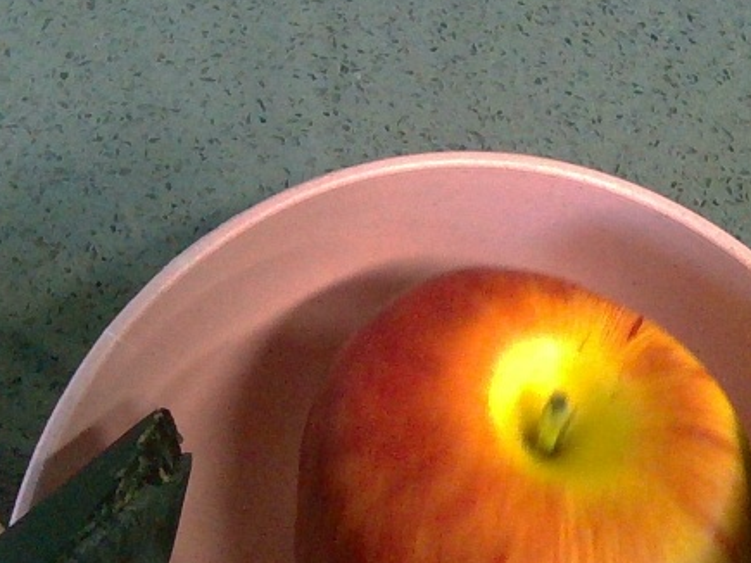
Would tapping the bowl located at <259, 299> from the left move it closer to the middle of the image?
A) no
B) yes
B)

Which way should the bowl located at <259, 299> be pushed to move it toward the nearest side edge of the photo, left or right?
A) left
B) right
A)

